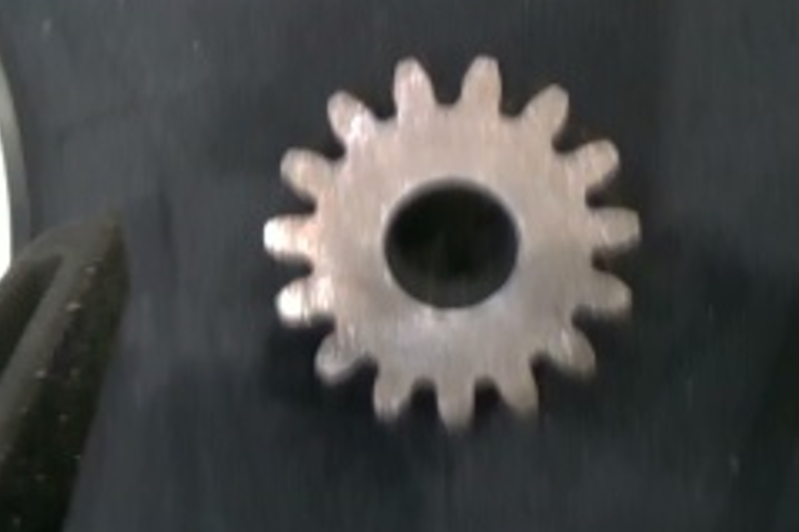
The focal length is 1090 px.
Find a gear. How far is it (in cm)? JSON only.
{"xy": [456, 155], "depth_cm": 11.9}
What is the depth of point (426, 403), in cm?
15.1
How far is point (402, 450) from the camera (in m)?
0.153
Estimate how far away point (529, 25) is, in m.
0.139
